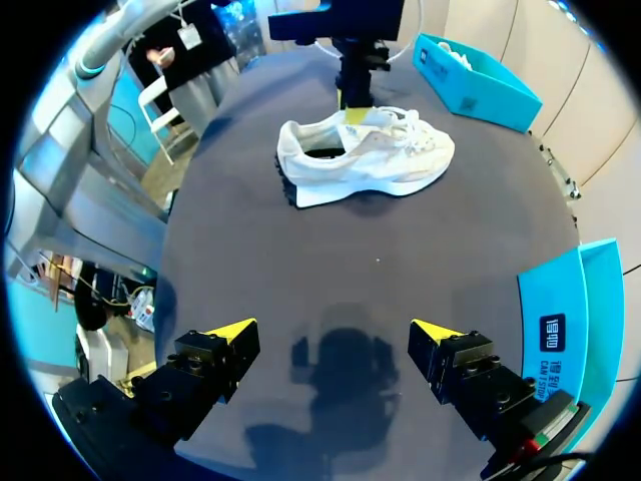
closest to cam between the spot at pixel (385, 134) and the spot at pixel (480, 93)?
Answer:
The spot at pixel (385, 134) is closer to the camera.
What's the distance to the spot at pixel (479, 188) from the camera position?
Answer:
That's 12.4 inches.
Depth of the spot at pixel (300, 207) from the viewer?
Answer:
Its depth is about 12.6 inches.
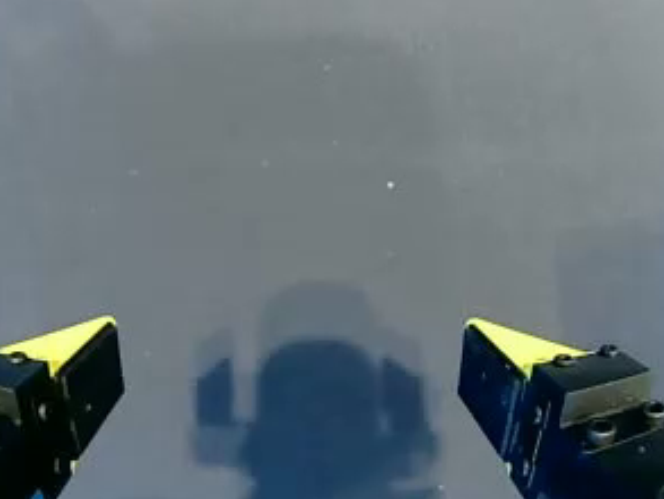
What's the distance to the spot at pixel (411, 239) from the camera position?
Answer:
That's 11.1 inches.
Depth of the spot at pixel (640, 343) from the viewer?
Answer:
Its depth is about 10.7 inches.
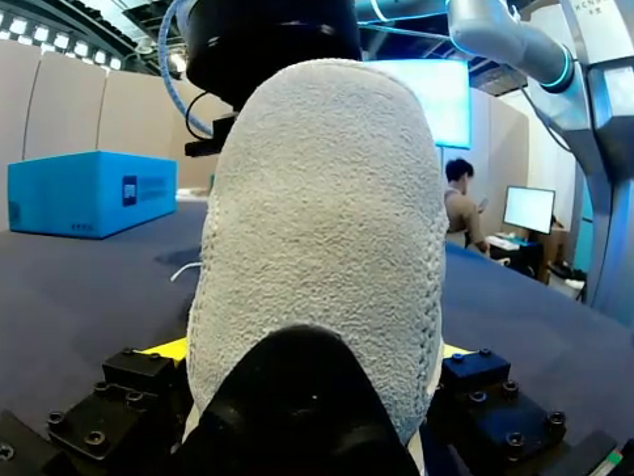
What's the distance to the spot at pixel (273, 320) from the camera position?
Answer:
That's 2.2 inches.
Depth of the spot at pixel (97, 113) from the viewer?
Answer:
Its depth is about 65.7 inches.
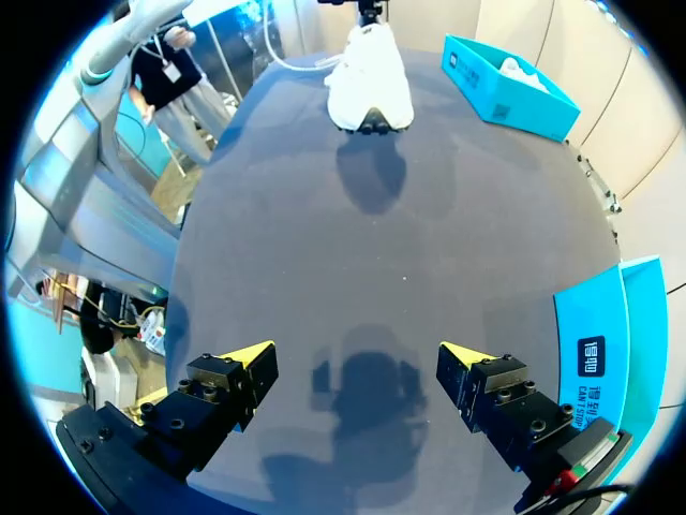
What's the distance to the spot at pixel (346, 212) from the camera position?
Answer:
That's 12.7 inches.
Depth of the spot at pixel (296, 440) from the viewer?
Answer:
Its depth is about 8.6 inches.
